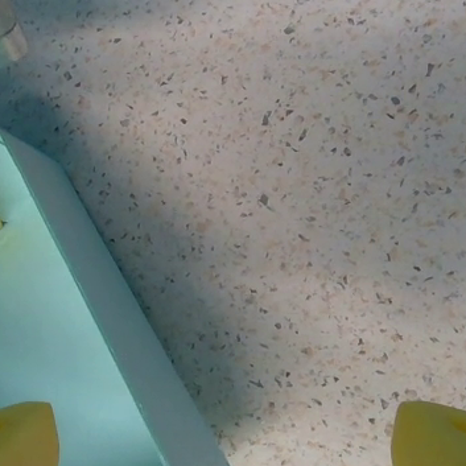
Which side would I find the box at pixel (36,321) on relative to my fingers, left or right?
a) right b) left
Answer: b
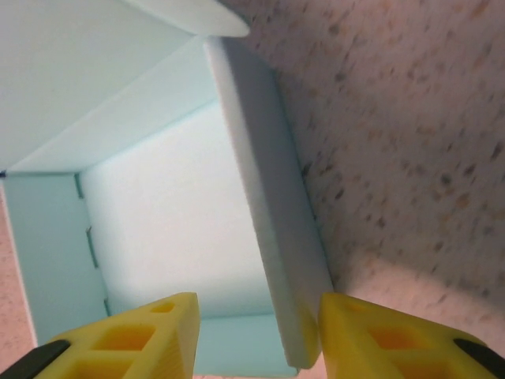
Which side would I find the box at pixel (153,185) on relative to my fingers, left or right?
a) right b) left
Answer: b
